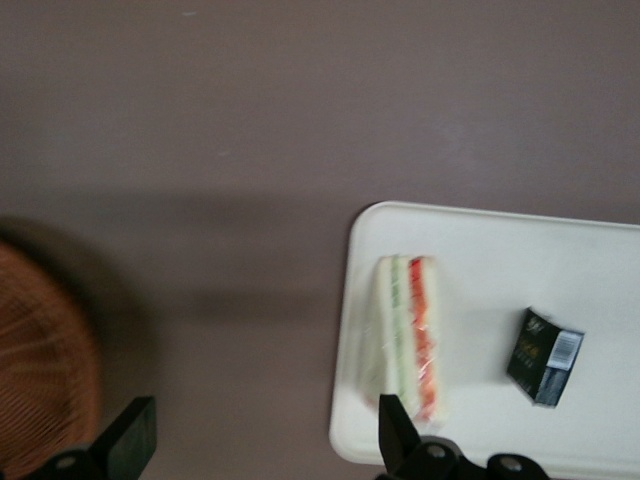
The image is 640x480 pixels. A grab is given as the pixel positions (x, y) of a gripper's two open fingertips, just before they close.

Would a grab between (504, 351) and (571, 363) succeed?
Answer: Yes

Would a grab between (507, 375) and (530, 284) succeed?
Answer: No

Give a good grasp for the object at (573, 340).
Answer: [[521, 395], [555, 310]]

